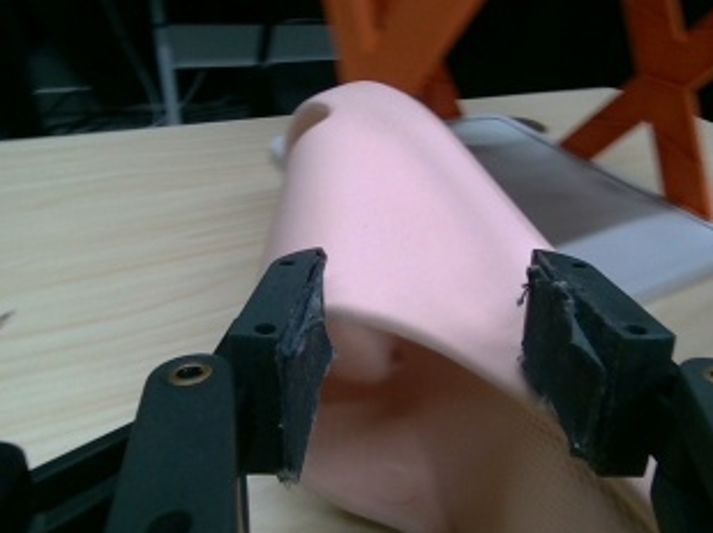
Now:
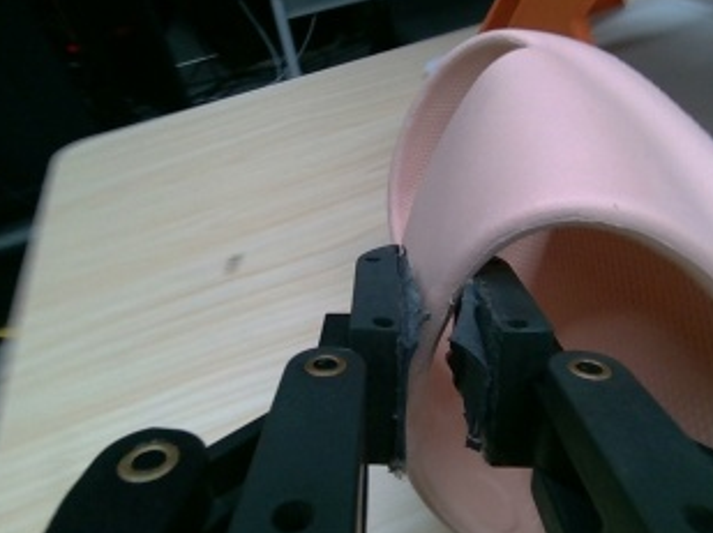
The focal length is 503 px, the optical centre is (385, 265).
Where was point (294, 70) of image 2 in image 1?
[173, 118]
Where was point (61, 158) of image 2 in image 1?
out of view
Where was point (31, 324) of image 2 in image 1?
out of view
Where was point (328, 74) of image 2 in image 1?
[176, 132]
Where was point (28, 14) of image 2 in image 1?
out of view
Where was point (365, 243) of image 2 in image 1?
[162, 313]
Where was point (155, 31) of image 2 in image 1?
[14, 51]
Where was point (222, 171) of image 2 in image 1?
[22, 216]
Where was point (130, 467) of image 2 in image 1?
on the gripper
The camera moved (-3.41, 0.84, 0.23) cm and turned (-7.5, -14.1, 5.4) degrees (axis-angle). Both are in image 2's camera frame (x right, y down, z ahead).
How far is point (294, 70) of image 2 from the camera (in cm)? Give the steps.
Same point in image 1: (173, 118)
Lens distortion: small
With the camera's turn undone = (173, 118) rotated by (7.5, 14.1, -5.4) degrees = (286, 72)
Disparity in x = 286 − 294 = -8 px, too small to triangulate
Depth by eye ≈ 193.0 cm
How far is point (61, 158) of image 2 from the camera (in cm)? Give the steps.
Same point in image 1: out of view, so can't triangulate
Depth by eye ≈ 38.7 cm
